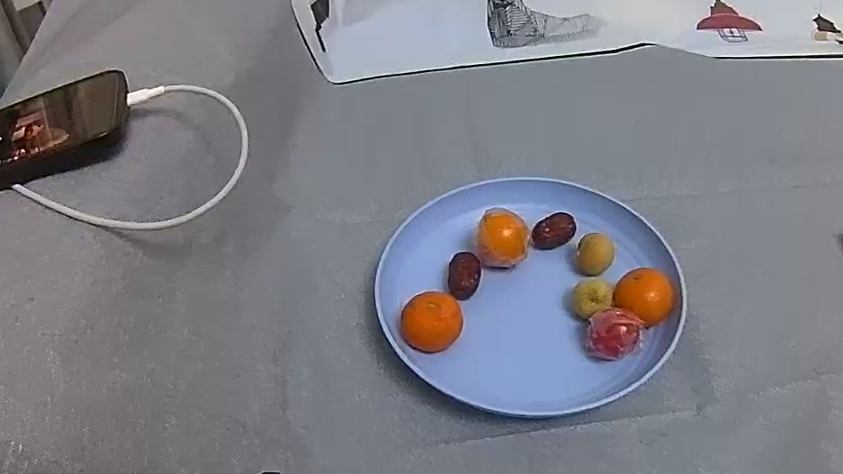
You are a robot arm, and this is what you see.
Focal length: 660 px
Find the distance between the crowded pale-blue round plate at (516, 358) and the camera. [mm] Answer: 406mm
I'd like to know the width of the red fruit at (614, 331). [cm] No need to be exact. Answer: 3cm
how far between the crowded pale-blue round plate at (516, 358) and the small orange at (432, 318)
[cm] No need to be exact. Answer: 6cm
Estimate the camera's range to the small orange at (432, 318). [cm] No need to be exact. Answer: 39cm
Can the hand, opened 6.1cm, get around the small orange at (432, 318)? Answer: Yes
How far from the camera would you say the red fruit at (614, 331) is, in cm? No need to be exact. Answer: 39cm
